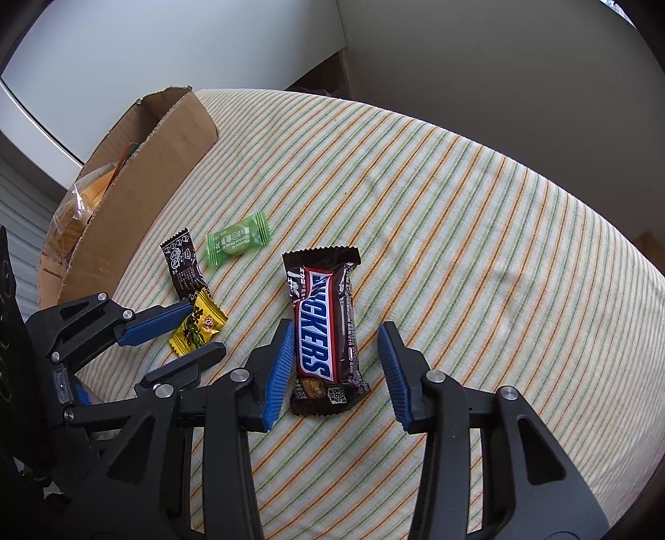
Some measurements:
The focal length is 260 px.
- Distance of the spot at <269, 59> from the lens? Tell me briefly.
- Close to 366 millimeters.
- Distance of the spot at <238, 111> from the lens? Tell me briefly.
- Close to 218 millimeters.
- Distance of the spot at <250, 290> from the lens? Tell me briefly.
- Close to 142 millimeters.
- Distance of the spot at <361, 459> from the lens? Tell me briefly.
- Close to 98 millimeters.
- Distance of the spot at <205, 374> from the lens? Tell me briefly.
- Close to 128 millimeters.
- Distance of the spot at <433, 158> from the lens? Tell me briefly.
- Close to 149 millimeters.
